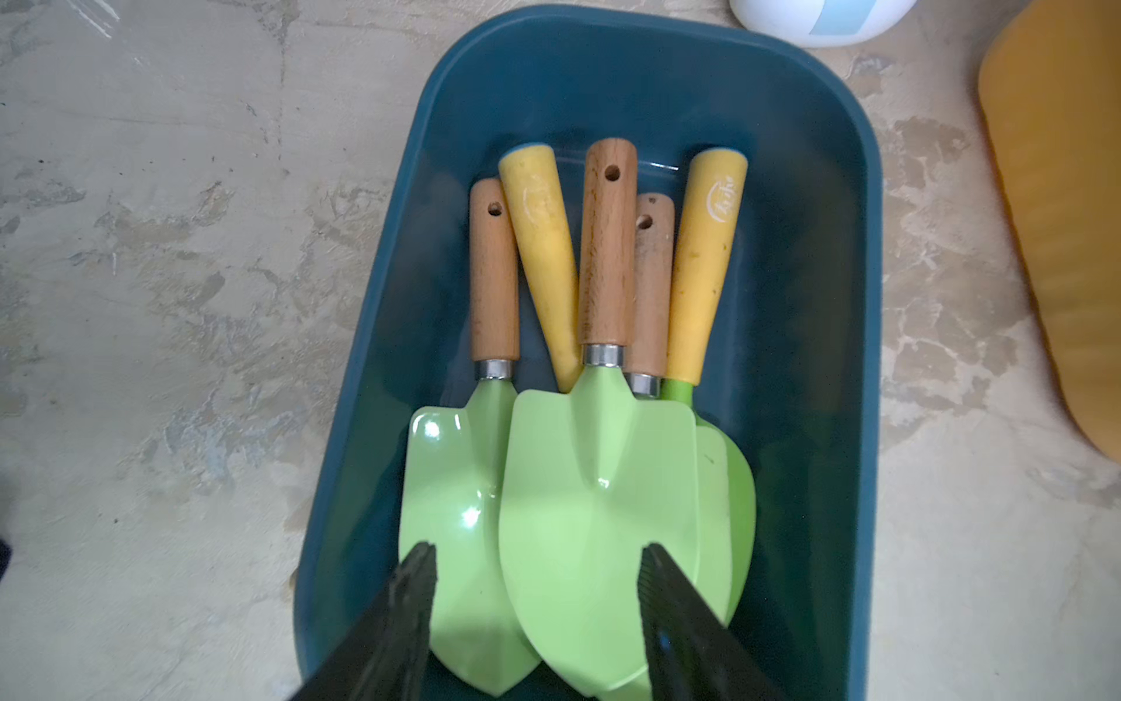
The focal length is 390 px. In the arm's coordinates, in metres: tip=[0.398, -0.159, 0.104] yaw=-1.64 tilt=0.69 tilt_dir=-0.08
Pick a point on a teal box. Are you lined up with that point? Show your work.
Teal box: pixel (848, 304)
Where the gripper would land, going straight down: (545, 518)
Gap right in the picture ≈ 0.102 m
Gap up in the picture ≈ 0.068 m
Picture right, in the arm's axes = (cos(yaw), sin(yaw)) = (cos(-1.64), sin(-1.64)) = (-0.069, -0.998)
Picture up, in the arm's axes = (-sin(yaw), cos(yaw)) = (0.998, -0.069)
Move = gap right × picture right + gap up × picture up = 0.102 × (-0.069, -0.998) + 0.068 × (0.998, -0.069) = (0.061, -0.106) m
New position = tip + move = (0.398, -0.159) + (0.061, -0.106) = (0.459, -0.265) m
Distance to move = √(0.061² + (-0.106)²) = 0.122 m
Lined up (within 0.02 m)? 0.122 ≥ 0.02, so no
